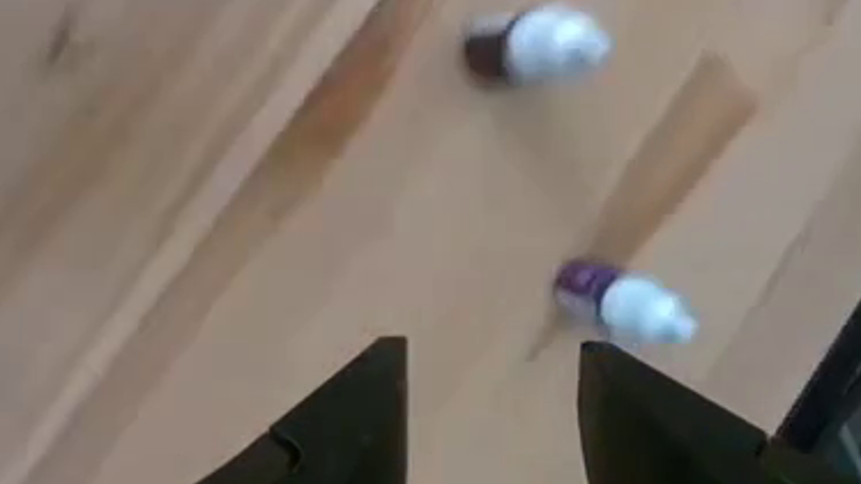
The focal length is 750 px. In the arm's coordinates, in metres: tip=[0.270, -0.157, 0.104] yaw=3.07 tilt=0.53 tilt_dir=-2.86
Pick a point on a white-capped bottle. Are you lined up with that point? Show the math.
White-capped bottle: at (613, 298)
Where the gripper would land: (293, 265)
Error right in the image ≈ 0.081 m
Error up in the image ≈ -0.012 m
Image right, in the arm's axes = (cos(yaw), sin(yaw)) = (cos(3.07), sin(3.07)) = (-0.997, 0.072)
Image up, in the arm's axes = (-sin(yaw), cos(yaw)) = (-0.072, -0.997)
Move = error right · image right + error up · image up = 0.081 · (-0.997, 0.072) + (-0.012) · (-0.072, -0.997) = (-0.080, 0.018) m
Goal = tip + move = (0.270, -0.157) + (-0.080, 0.018) = (0.190, -0.139) m
Length of the move = √((-0.080)² + 0.018²) = 0.082 m
Lined up (within 0.02 m)? 0.082 ≥ 0.02, so no
